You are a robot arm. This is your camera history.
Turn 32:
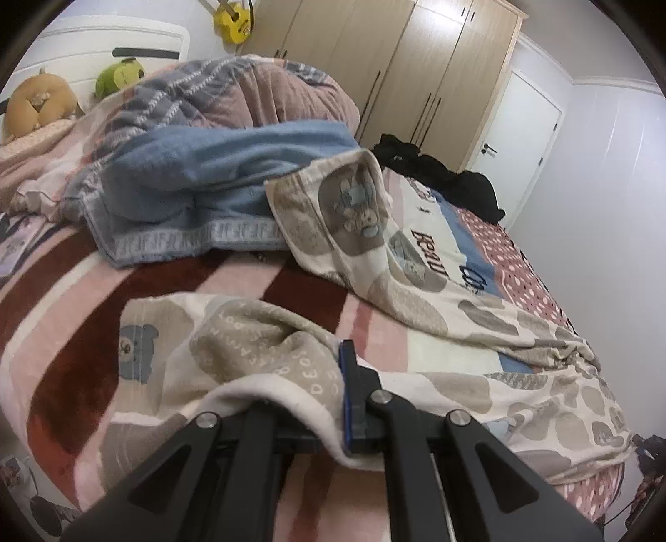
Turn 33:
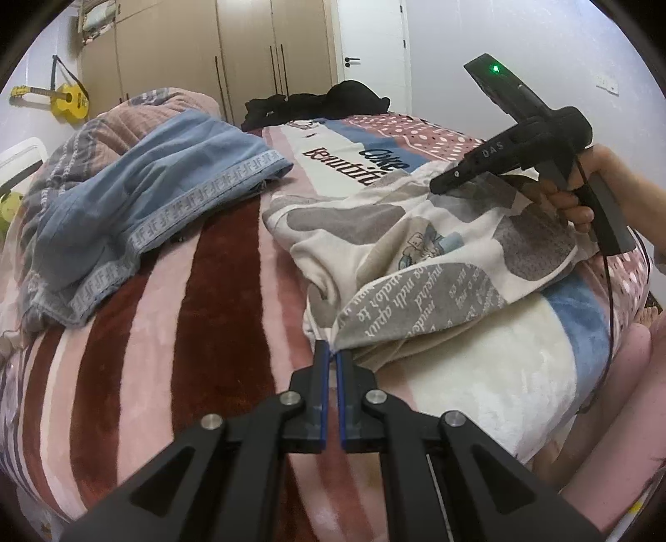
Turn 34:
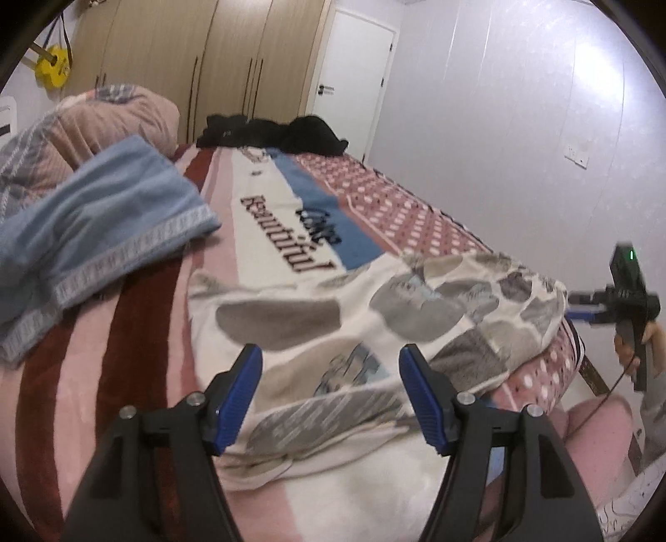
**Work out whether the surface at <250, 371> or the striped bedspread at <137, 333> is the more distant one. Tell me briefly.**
The striped bedspread at <137, 333>, I'd say.

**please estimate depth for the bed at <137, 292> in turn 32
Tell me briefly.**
Looks like 18.9 centimetres.

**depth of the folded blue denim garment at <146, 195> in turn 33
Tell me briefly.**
About 23.0 centimetres from the camera.

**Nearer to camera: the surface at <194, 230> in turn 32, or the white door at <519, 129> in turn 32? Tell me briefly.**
Looks like the surface at <194, 230> in turn 32.

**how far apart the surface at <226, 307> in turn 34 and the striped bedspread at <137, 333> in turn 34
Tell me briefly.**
Around 10.5 centimetres, point to point.

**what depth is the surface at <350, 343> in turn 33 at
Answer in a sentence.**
The camera is 11.7 centimetres from the surface at <350, 343> in turn 33.

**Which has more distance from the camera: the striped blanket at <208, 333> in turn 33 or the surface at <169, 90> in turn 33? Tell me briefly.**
The surface at <169, 90> in turn 33.

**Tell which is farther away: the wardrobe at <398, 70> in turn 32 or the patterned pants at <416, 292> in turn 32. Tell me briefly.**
The wardrobe, by depth.

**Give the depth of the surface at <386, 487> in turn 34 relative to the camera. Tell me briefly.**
Maybe 14.2 centimetres.

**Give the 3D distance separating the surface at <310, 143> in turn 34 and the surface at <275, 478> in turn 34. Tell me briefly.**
Straight line: 107.0 centimetres.

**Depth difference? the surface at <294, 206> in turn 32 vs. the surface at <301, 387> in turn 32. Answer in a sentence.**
It's 17.8 centimetres deeper.

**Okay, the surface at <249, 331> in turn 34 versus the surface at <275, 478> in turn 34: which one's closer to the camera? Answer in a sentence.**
Pretty sure it's the surface at <275, 478> in turn 34.

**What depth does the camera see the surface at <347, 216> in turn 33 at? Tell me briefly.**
20.2 centimetres.

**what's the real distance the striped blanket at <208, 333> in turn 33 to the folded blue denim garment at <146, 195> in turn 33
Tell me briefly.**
Close to 19.9 centimetres.

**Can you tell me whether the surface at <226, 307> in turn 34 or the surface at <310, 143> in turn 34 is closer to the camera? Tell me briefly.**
Looks like the surface at <226, 307> in turn 34.

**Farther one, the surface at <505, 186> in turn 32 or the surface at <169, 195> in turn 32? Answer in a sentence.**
The surface at <505, 186> in turn 32 is the farther one.

